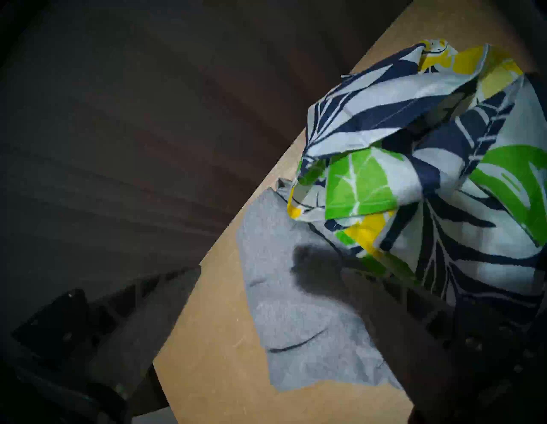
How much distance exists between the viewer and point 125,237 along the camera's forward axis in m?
0.262

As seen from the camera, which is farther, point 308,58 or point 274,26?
point 308,58

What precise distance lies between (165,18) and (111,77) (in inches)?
2.71

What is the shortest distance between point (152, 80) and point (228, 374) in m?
0.392

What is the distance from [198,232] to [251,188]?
111mm

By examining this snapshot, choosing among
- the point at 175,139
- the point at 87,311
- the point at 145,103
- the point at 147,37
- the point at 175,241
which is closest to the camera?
the point at 87,311

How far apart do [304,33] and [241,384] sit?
18.43 inches

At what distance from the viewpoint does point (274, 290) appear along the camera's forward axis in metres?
0.226

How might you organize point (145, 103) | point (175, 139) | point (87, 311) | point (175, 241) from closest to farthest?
point (87, 311)
point (145, 103)
point (175, 139)
point (175, 241)

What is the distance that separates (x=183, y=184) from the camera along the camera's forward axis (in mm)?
262

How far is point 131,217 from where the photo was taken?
25.0 cm

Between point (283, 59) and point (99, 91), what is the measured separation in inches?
7.54

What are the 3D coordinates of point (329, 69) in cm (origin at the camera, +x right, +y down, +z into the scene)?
(7.8, -18.7, 25.6)

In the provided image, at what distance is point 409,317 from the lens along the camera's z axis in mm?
61

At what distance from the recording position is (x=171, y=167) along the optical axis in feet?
0.781

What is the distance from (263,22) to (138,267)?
14.45 inches

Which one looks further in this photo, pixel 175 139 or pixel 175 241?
pixel 175 241

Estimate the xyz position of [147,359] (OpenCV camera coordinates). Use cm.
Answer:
(-4.4, 5.3, 6.4)

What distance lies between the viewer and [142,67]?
15.9 centimetres

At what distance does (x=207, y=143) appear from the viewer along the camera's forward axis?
0.794 feet

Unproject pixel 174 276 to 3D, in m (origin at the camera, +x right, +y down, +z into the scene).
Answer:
(-0.042, 0.028, 0.087)

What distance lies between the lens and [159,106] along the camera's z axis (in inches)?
7.49

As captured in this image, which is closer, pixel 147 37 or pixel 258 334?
pixel 147 37
